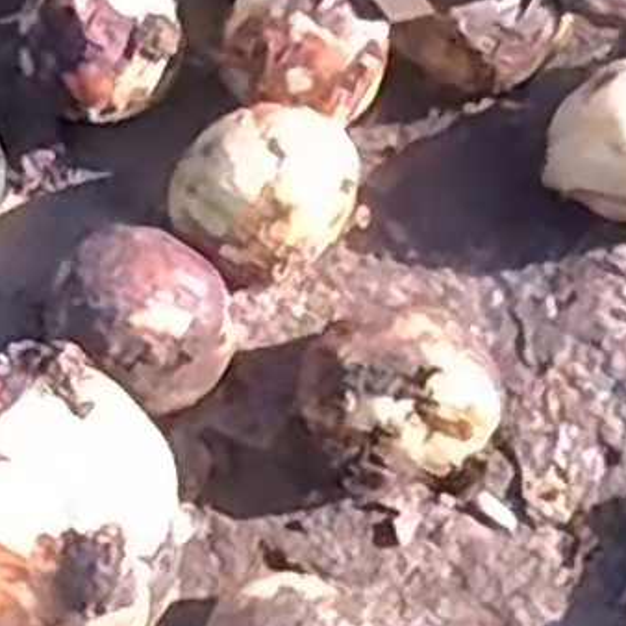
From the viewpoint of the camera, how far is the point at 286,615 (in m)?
0.39

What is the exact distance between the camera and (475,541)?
1.463 ft

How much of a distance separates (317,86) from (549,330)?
12.0cm

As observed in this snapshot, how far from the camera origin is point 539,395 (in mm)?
462

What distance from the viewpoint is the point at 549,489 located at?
45.2 centimetres

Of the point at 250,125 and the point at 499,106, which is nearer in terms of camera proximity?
the point at 250,125

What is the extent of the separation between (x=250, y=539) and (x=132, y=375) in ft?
0.25

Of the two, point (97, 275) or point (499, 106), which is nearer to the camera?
point (97, 275)

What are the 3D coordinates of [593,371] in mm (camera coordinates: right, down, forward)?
(98, 20, 465)

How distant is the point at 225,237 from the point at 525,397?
122 millimetres

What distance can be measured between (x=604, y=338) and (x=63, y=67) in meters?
0.21

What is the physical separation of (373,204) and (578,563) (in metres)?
0.14

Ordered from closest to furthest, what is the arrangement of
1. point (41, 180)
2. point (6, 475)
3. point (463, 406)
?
point (6, 475), point (463, 406), point (41, 180)

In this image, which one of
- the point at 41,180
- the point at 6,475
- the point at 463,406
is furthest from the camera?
the point at 41,180

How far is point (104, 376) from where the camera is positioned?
403 millimetres

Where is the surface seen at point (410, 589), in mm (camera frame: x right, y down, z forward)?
(32, 92, 440)

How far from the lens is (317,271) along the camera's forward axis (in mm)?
470

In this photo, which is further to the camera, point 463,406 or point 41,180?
point 41,180

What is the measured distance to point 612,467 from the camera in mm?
457

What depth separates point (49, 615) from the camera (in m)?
0.37

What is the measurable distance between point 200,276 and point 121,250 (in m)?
0.03

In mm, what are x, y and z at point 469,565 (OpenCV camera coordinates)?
(52, 84, 444)

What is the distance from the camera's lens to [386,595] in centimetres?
43.8
